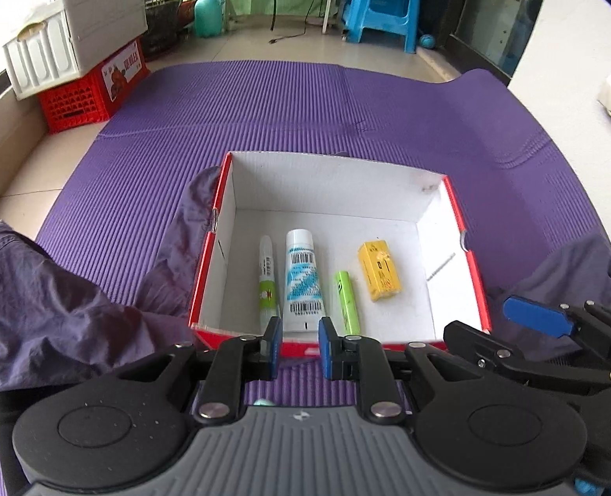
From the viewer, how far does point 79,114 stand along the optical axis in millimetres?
558

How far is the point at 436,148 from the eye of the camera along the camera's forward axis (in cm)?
59.9

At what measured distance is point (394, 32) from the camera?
1.037 m

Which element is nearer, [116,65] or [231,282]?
[231,282]

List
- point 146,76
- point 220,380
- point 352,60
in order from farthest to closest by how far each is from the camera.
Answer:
1. point 352,60
2. point 146,76
3. point 220,380

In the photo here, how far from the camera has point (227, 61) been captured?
794 millimetres

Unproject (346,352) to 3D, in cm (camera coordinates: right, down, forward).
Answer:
(1.5, 3.9, 10.4)

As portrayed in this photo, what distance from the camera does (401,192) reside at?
14.78 inches

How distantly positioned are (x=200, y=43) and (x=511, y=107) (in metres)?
1.166

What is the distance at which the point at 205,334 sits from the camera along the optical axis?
22.4 cm

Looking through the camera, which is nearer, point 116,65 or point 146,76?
point 116,65

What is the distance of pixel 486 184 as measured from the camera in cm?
55.1

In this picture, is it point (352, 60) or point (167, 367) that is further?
point (352, 60)

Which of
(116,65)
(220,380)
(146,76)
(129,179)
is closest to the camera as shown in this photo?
(220,380)

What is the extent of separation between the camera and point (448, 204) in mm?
331

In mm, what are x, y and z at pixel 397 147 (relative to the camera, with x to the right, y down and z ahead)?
(196, -214, 579)

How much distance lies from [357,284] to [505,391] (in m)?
0.314

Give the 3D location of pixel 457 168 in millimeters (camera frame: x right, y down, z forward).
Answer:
(333, -174, 565)

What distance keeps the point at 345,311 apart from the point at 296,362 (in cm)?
8.2

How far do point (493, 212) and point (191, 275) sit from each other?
1.811ft

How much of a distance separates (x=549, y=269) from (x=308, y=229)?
37.1 centimetres

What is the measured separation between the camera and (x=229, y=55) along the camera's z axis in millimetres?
863

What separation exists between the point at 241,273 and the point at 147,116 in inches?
20.17
